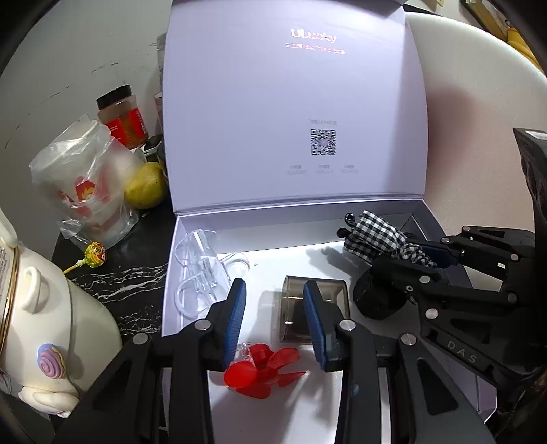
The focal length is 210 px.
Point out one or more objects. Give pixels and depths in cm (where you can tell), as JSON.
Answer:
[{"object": "dark marble counter", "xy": [137, 283], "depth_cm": 17.0}, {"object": "lollipop", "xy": [94, 254], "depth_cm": 16.2}, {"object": "smoky translucent case", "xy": [292, 305], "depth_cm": 12.7}, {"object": "yellow pear", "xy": [147, 186], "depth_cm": 19.9}, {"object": "black-and-white checked hair tie", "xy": [373, 236]}, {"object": "red propeller", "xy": [263, 369], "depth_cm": 10.7}]

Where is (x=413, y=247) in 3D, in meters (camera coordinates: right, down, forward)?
(0.105, 0.012, 0.131)

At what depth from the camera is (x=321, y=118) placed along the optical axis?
131 mm

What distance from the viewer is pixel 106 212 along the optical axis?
0.17 meters

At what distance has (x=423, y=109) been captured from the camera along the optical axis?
0.13m

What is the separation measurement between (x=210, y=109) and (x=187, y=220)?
0.08 metres

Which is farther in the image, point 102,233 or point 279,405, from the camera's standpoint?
point 102,233

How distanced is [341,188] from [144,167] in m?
0.21

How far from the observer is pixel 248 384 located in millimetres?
101

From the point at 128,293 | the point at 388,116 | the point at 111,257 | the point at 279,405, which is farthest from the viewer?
the point at 111,257

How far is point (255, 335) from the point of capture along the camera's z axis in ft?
0.48

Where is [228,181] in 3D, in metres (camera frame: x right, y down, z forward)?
(-0.031, -0.035, 0.141)

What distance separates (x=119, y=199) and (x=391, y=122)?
0.28 meters

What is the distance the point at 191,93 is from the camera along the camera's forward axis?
4.47 inches

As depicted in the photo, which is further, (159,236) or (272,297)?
(159,236)

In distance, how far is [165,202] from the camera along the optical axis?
23.7 centimetres

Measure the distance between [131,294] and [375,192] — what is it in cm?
24.1

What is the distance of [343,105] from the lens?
0.13m
